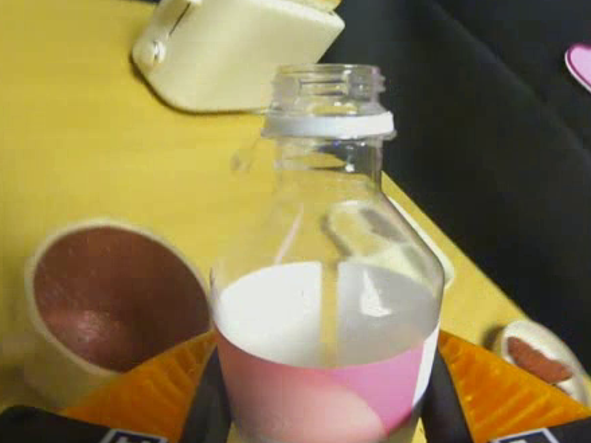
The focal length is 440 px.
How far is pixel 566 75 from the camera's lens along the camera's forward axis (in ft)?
1.751

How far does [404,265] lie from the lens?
10.3 centimetres

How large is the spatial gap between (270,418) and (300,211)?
0.066 metres

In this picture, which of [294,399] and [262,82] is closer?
[294,399]

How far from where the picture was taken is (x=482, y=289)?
1.815 feet

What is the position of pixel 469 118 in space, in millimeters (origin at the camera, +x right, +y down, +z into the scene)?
(272, -180, 634)

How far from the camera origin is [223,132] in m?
0.487

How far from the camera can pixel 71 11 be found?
524mm

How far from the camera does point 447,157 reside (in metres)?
0.672

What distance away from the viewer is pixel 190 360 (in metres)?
0.131

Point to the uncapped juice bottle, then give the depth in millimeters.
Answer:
(325, 300), 98 millimeters

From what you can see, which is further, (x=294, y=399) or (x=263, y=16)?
(x=263, y=16)

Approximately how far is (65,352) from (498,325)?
506 millimetres

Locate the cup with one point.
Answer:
(108, 302)

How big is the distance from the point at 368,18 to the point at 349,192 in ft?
2.256

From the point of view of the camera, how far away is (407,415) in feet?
0.367

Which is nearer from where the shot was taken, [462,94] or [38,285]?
[38,285]

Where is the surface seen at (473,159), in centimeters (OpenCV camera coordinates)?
(28.1, -10.8, 65.1)

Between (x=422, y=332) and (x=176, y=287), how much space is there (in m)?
0.119
